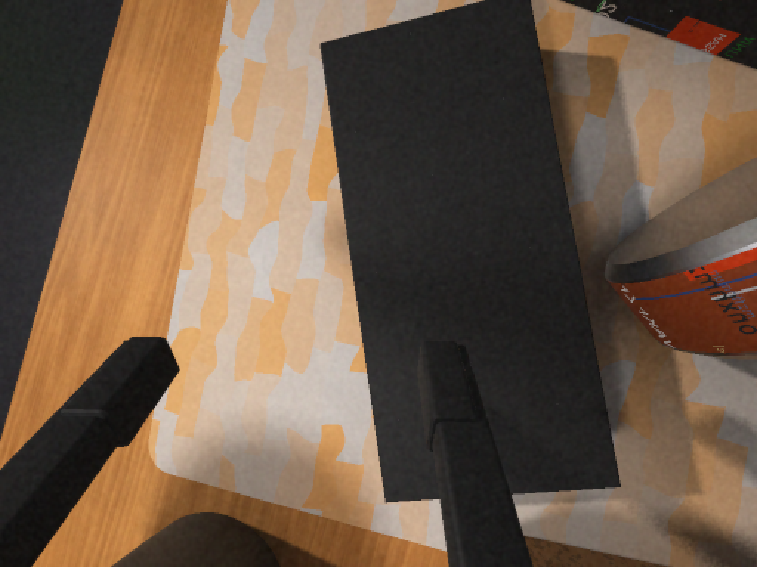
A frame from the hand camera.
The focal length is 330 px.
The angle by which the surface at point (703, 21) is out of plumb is 0 deg.
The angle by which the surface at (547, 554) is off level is 90 deg.
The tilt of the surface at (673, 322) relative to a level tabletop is 83 deg.
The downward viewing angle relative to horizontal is 82 deg.
